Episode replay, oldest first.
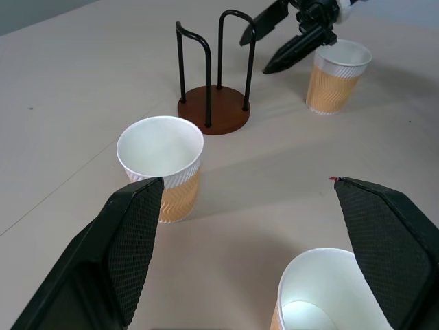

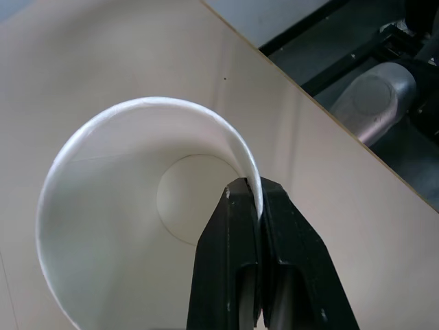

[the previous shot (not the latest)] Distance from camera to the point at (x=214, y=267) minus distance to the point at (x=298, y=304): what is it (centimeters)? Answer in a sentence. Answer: Subtracting the depth of the point at (x=298, y=304) from that of the point at (x=214, y=267) gives 3.3 cm.
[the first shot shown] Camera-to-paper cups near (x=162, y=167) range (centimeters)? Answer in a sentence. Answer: The image puts the paper cups near (x=162, y=167) at a depth of 27.7 cm.
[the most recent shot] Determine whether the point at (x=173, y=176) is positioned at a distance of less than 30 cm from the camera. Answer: yes
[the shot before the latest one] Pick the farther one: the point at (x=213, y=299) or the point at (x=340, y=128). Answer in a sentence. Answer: Looking at the point at (x=213, y=299) and the point at (x=340, y=128), the one further back is the point at (x=340, y=128).
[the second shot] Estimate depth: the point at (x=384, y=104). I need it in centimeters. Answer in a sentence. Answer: The distance from the camera to the point at (x=384, y=104) comes out to 40.6 cm.
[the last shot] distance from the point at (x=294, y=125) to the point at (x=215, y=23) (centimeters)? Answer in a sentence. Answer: The vector from the point at (x=294, y=125) to the point at (x=215, y=23) has a length of 18.1 cm.
